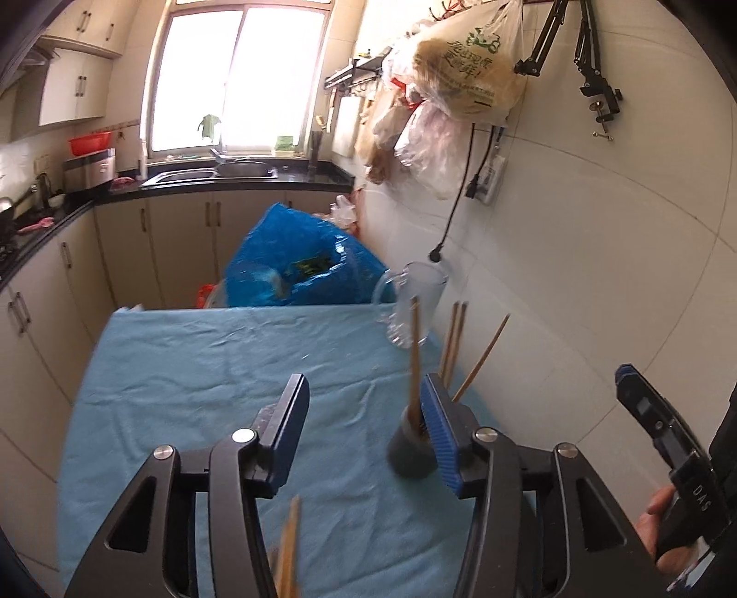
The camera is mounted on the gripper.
Of the spot at pixel (x=283, y=91) and the spot at pixel (x=333, y=480), the camera is closer to the spot at pixel (x=333, y=480).
Of the spot at pixel (x=179, y=268) and the spot at pixel (x=219, y=386), the camera is closer to the spot at pixel (x=219, y=386).
Of the spot at pixel (x=152, y=190) and the spot at pixel (x=310, y=356), the camera is closer to the spot at pixel (x=310, y=356).
The spot at pixel (x=145, y=455) has a depth from the camera of ten inches.
